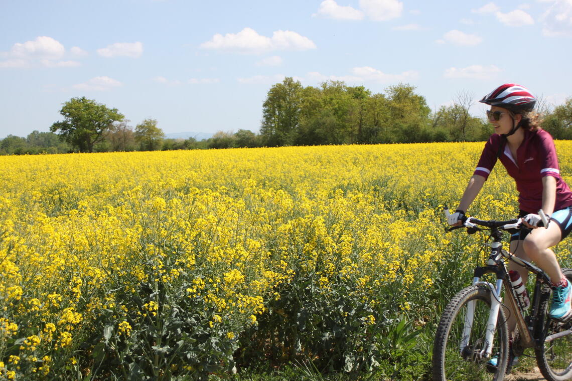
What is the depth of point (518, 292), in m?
3.256
